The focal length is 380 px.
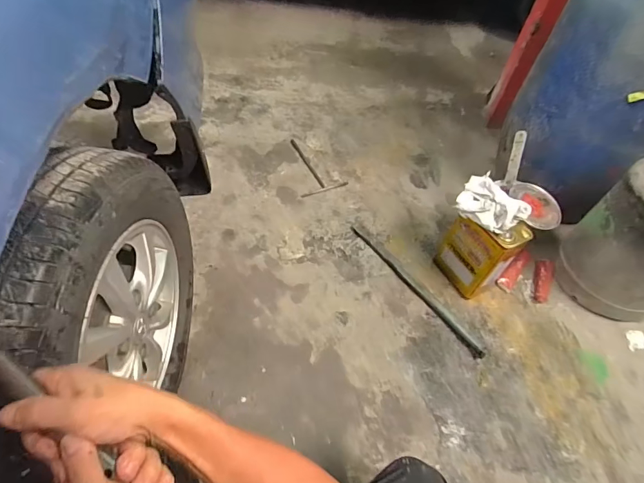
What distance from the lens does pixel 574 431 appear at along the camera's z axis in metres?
0.944

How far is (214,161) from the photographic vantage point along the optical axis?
1507 millimetres

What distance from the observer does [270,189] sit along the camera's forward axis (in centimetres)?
143.3

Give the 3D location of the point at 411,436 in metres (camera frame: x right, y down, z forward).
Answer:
(0.212, 0.462, 0.912)

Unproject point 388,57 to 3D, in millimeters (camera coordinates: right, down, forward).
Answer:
(366, -1014, 2120)

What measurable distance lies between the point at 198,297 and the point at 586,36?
1.202 metres

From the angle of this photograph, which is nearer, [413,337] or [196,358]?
[196,358]

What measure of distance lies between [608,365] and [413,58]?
69.49 inches

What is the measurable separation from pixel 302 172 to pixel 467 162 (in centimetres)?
65.7

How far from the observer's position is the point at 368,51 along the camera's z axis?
7.003 ft

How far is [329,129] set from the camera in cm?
166.4

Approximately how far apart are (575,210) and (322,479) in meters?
1.187

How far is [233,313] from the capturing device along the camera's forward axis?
109.1 cm

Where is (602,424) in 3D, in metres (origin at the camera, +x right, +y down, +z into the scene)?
(0.692, 0.451, 0.956)

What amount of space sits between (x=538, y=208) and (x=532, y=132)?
0.775 ft

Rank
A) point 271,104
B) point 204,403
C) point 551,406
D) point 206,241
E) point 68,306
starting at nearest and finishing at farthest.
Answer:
point 68,306
point 204,403
point 551,406
point 206,241
point 271,104

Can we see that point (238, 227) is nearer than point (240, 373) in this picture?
No

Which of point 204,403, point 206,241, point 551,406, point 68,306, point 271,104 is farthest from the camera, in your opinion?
point 271,104

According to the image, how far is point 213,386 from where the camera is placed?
93.9cm

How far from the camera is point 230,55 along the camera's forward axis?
209.5 centimetres

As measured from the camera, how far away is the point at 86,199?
19.47 inches

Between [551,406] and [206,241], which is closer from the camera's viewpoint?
[551,406]

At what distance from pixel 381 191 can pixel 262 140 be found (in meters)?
0.547
